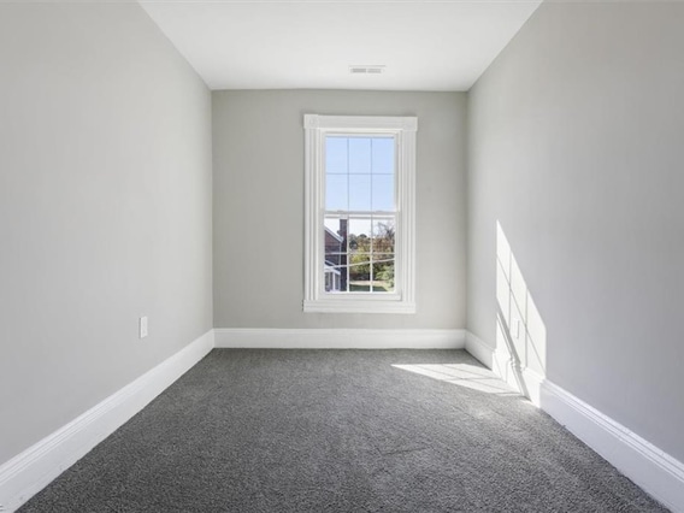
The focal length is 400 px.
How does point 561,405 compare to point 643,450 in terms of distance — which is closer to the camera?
point 643,450

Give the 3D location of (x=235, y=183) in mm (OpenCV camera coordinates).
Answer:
(-1002, -686, 3819)

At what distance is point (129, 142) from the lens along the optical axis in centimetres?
232

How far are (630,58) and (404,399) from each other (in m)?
2.12

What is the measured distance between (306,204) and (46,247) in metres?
2.35

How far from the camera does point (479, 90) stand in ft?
11.4

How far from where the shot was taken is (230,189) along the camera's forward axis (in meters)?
3.82

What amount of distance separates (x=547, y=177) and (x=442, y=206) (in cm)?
149

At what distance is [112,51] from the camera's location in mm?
2160

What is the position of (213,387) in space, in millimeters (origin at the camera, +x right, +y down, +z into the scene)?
(-878, 896, 2782)

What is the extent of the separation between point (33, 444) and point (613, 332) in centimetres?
248

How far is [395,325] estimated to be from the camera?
3846 mm

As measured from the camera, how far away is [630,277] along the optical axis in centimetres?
171

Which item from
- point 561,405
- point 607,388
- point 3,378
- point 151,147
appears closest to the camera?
point 3,378

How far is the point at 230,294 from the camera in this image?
12.6 ft

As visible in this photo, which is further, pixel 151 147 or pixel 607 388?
pixel 151 147

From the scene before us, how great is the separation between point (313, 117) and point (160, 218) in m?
1.76

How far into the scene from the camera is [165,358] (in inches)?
110

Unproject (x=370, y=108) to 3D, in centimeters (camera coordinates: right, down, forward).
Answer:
(27, -139, 382)

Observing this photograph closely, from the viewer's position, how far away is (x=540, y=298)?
7.95 ft

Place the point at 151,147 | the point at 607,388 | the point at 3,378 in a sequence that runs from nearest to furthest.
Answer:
the point at 3,378, the point at 607,388, the point at 151,147

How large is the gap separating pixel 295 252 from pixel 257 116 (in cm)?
133

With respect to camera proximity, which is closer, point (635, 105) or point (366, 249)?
point (635, 105)
